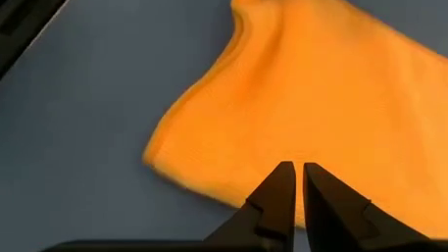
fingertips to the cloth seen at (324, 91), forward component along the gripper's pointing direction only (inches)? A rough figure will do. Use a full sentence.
Depth-wise, along the approach, the cloth seen at (324, 91) lies in front of the fingers by 4 in.
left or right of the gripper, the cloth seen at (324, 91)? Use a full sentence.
Relative to my fingers, the cloth seen at (324, 91) is on my right.
